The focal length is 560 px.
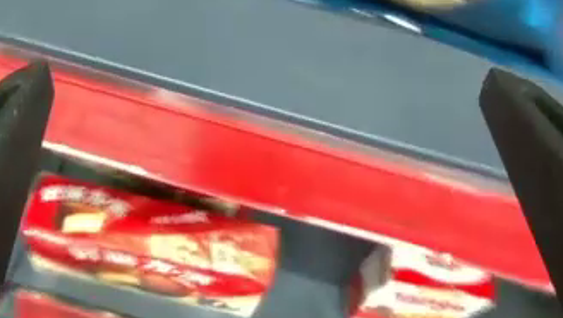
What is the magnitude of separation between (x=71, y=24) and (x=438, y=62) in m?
0.179

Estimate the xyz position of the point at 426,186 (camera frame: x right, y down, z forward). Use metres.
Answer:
(0.062, 0.011, 0.253)

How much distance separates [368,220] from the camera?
0.873 feet

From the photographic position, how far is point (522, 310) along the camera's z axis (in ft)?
2.254

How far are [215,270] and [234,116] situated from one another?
309 mm

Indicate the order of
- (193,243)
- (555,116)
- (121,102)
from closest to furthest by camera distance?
(555,116), (121,102), (193,243)

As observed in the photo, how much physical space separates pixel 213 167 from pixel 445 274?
35.4cm

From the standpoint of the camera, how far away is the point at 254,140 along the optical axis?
246mm

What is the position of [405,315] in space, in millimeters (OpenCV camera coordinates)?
(124, 156, 600)

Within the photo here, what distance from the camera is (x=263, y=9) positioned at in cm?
27.8

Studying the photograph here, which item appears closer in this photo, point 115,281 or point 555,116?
point 555,116

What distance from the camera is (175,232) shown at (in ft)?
1.738

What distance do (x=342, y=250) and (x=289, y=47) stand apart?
17.19 inches

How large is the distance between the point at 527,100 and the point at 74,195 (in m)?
0.482

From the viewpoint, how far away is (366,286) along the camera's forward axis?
23.31 inches

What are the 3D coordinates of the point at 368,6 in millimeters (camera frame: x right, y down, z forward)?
(44, -78, 286)

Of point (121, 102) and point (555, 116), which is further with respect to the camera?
point (121, 102)

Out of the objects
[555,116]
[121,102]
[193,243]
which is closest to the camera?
[555,116]

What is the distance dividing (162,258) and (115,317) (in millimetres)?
130

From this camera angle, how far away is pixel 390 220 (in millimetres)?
265

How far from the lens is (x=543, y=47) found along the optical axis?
27.4 cm

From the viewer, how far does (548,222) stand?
10.5 centimetres

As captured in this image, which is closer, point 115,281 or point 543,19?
point 543,19
